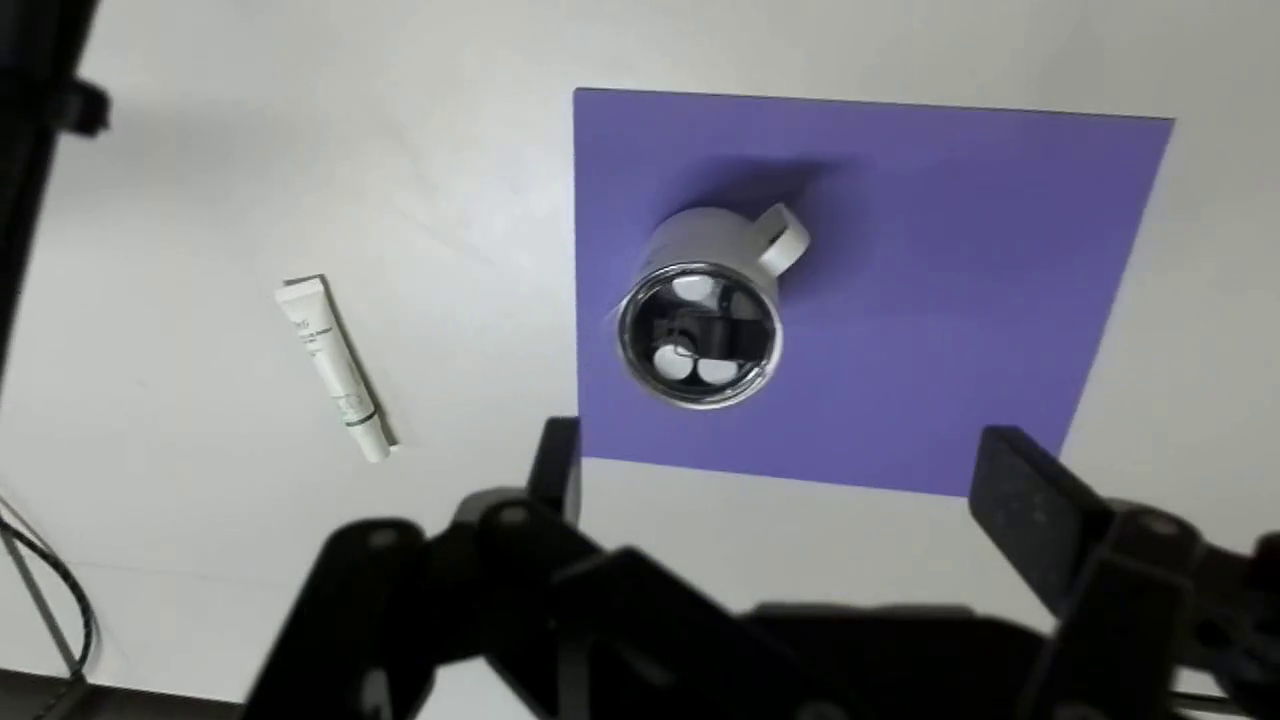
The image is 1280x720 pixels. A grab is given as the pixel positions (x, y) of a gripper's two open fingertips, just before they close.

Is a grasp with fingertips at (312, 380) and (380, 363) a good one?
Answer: Yes

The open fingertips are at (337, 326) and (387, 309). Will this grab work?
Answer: No

